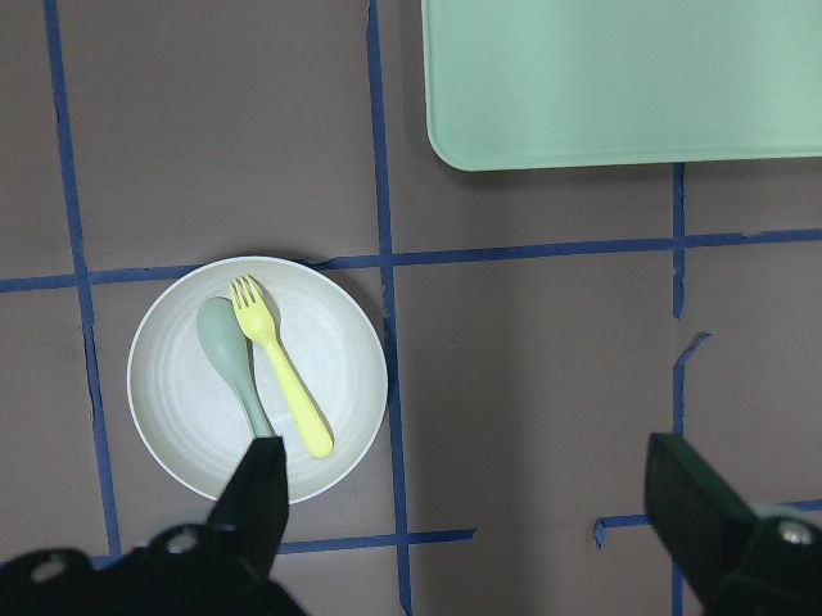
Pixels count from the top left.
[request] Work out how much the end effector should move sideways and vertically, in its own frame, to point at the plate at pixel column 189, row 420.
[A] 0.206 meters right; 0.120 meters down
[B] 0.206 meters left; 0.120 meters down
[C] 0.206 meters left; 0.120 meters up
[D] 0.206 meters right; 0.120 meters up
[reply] [B]
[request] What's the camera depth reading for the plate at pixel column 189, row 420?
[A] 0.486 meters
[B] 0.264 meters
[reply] [A]
